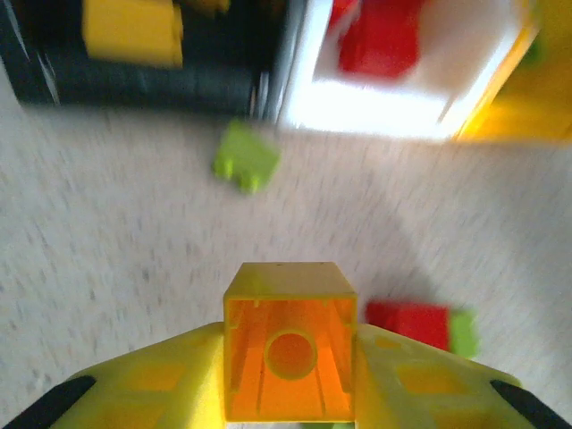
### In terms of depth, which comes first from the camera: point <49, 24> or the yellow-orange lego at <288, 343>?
yellow-orange lego at <288, 343>

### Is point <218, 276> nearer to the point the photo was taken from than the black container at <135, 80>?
no

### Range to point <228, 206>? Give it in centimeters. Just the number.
20.8

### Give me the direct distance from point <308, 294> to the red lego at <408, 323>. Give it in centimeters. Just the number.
15.1

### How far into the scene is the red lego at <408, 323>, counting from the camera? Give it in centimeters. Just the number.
20.7

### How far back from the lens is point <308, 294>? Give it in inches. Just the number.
3.2

